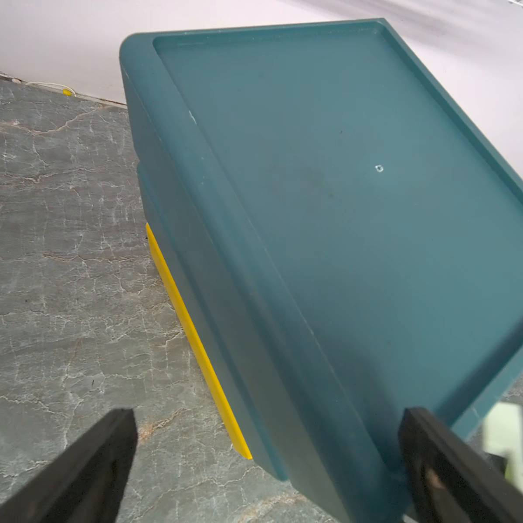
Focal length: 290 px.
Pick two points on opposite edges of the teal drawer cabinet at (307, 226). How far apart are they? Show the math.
Physical size ~ 20.5 cm
Edges: (141, 33), (478, 424)
Apparent size = sqrt((478 - 141)**2 + (424 - 33)**2) = 516 px
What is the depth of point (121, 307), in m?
0.30
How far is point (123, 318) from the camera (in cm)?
29.9
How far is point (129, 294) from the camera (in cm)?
30.9
